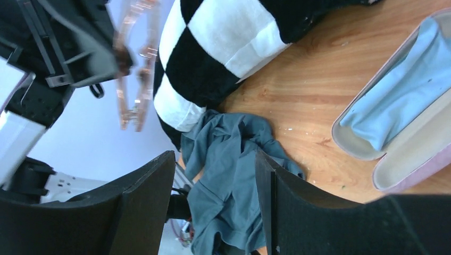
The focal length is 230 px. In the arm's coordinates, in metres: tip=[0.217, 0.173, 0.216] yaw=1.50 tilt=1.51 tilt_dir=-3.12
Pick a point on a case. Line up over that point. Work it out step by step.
Case: at (415, 155)
Spot straight below the gripper: (381, 202)
Error right in the picture: about 0.048 m
Error up in the picture: about 0.034 m
Picture right, in the arm's axes = (cos(yaw), sin(yaw)) = (cos(1.50), sin(1.50)) = (0.071, 0.997)
Picture up, in the arm's axes = (-sin(yaw), cos(yaw)) = (-0.997, 0.071)
Move = error right * picture right + error up * picture up = 0.048 * (0.071, 0.997) + 0.034 * (-0.997, 0.071) = (-0.030, 0.050) m
Goal = tip + move = (0.217, 0.173) + (-0.030, 0.050) = (0.187, 0.223) m
Distance to move = sqrt((-0.030)^2 + 0.050^2) = 0.058 m
Lined up before the move (within 0.02 m)? 0.058 >= 0.02, so no
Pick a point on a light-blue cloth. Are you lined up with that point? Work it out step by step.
Light-blue cloth: at (415, 82)
Spot straight below the gripper: (381, 202)
Error right in the picture: about 0.083 m
Error up in the picture: about 0.088 m
Picture right, in the arm's axes = (cos(yaw), sin(yaw)) = (cos(1.50), sin(1.50)) = (0.071, 0.997)
Picture up, in the arm's axes = (-sin(yaw), cos(yaw)) = (-0.997, 0.071)
Move = error right * picture right + error up * picture up = 0.083 * (0.071, 0.997) + 0.088 * (-0.997, 0.071) = (-0.082, 0.089) m
Goal = tip + move = (0.217, 0.173) + (-0.082, 0.089) = (0.135, 0.262) m
Distance to move = sqrt((-0.082)^2 + 0.089^2) = 0.121 m
Lined up (within 0.02 m)? 0.121 >= 0.02, so no
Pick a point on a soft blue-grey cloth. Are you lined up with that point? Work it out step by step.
Soft blue-grey cloth: at (219, 154)
Spot straight below the gripper: (381, 202)
Error right in the picture: about -0.271 m
Error up in the picture: about 0.163 m
Picture right, in the arm's axes = (cos(yaw), sin(yaw)) = (cos(1.50), sin(1.50)) = (0.071, 0.997)
Picture up, in the arm's axes = (-sin(yaw), cos(yaw)) = (-0.997, 0.071)
Move = error right * picture right + error up * picture up = -0.271 * (0.071, 0.997) + 0.163 * (-0.997, 0.071) = (-0.182, -0.259) m
Goal = tip + move = (0.217, 0.173) + (-0.182, -0.259) = (0.035, -0.086) m
Distance to move = sqrt((-0.182)^2 + (-0.259)^2) = 0.317 m
Lined up (within 0.02 m)? 0.317 >= 0.02, so no
